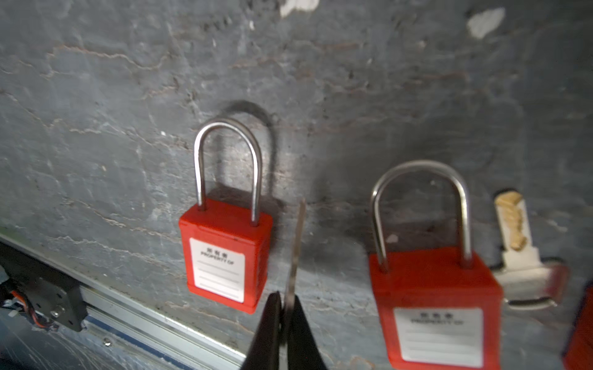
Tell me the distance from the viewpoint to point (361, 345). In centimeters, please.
The camera is separated from point (361, 345) by 12.2 cm.
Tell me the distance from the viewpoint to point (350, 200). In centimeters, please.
The camera is separated from point (350, 200) by 8.8 cm.
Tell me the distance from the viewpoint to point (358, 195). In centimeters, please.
The camera is separated from point (358, 195) by 8.6 cm.
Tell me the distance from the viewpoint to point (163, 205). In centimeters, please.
The camera is separated from point (163, 205) by 11.9 cm.
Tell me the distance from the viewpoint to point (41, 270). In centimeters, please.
The camera is separated from point (41, 270) by 18.7 cm.
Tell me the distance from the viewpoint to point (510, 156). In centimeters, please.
The camera is separated from point (510, 156) by 6.7 cm.
